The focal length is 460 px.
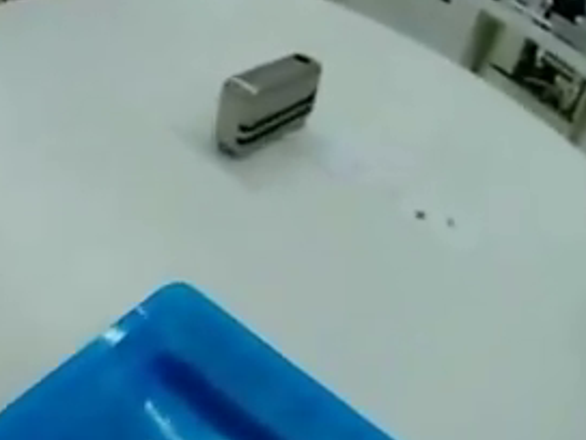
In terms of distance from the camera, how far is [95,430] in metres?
0.186

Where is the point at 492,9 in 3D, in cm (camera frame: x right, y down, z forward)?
(115.0, -109.3, 211.3)

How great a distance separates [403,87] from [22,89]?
19.58 inches

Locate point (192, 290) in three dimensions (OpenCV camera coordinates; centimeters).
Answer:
(-4.5, 3.2, 20.2)

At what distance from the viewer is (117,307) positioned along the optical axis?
9.56 inches

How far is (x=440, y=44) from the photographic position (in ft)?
7.359

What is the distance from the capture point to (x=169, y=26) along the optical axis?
1.904 feet

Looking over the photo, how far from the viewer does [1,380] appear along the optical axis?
0.186 metres

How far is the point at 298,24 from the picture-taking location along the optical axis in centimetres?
72.1

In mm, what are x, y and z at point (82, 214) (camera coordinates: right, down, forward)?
(-141, -5, 286)

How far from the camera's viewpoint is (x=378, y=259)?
1.118ft

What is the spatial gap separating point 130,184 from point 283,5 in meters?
0.612

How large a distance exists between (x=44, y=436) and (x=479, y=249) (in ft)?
1.217

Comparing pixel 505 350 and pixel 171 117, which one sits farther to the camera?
pixel 171 117

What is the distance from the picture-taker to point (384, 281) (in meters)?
0.327

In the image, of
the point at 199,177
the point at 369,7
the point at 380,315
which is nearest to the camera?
the point at 380,315

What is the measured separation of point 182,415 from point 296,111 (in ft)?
0.948

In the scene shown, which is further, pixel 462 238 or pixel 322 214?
pixel 462 238

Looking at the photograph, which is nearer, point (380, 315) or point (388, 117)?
point (380, 315)

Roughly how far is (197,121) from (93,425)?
293 millimetres

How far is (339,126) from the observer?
1.563 ft

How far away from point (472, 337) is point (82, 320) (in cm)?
26.9

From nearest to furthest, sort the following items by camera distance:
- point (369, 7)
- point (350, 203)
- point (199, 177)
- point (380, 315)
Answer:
point (380, 315) → point (199, 177) → point (350, 203) → point (369, 7)
